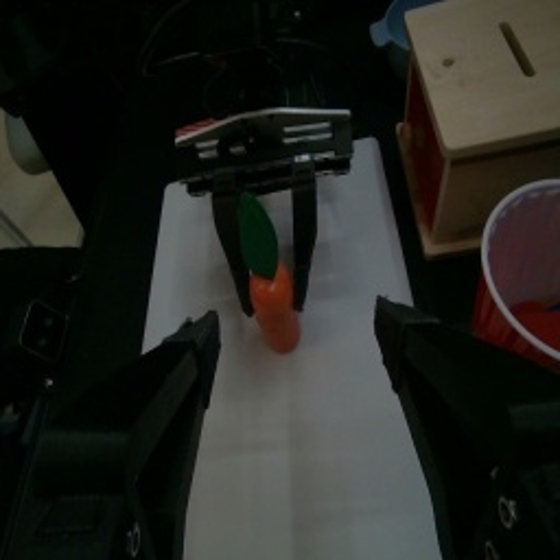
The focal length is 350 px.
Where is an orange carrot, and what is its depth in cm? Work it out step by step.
Position in the image: (272, 300)
Endpoints: (257, 312), (292, 305)
Size in the image = √((292 - 257)² + (312 - 305)²) = 36 px
Physical size ≈ 2.7 cm
Depth = focal length · physical size / size in the image = 350 · 2.7 / 36 = 26.3 cm
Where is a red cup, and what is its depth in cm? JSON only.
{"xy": [519, 252], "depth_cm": 24.2}
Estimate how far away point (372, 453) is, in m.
0.262
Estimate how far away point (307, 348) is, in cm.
31.1
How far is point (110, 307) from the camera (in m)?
0.374
